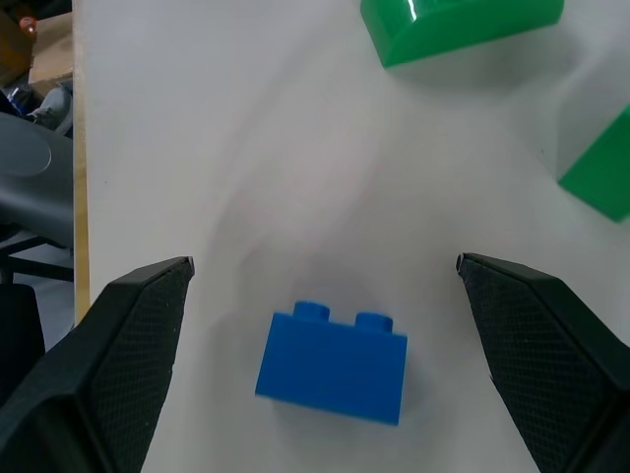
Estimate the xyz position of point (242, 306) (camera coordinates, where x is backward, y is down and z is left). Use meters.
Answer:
(-0.117, 0.022, 0.020)

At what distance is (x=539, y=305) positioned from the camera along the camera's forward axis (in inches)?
2.71

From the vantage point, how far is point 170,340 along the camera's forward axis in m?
0.09

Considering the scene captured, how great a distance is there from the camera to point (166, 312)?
8.4 centimetres

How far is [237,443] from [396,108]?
11.5cm

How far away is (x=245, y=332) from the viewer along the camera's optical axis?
0.11 meters

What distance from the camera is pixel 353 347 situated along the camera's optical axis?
89 mm

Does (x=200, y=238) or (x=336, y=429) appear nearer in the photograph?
(x=336, y=429)

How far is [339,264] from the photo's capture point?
11.8 centimetres

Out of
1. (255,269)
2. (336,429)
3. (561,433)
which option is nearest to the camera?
(561,433)

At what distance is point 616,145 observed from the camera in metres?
0.10

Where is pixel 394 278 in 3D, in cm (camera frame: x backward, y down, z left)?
(-11.3, 1.2, -2.5)

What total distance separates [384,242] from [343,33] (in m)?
0.09

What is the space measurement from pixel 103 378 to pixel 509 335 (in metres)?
0.07

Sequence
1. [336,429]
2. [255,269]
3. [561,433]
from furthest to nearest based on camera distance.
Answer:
[255,269] → [336,429] → [561,433]

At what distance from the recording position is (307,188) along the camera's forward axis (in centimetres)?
13.1

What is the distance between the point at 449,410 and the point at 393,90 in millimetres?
105

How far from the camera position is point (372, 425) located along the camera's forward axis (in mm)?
96

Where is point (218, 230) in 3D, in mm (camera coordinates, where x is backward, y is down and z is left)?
(-129, -2, 30)

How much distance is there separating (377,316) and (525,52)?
110 mm

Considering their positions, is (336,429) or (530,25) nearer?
(336,429)

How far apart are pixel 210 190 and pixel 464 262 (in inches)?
3.37

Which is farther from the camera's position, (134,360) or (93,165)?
(93,165)
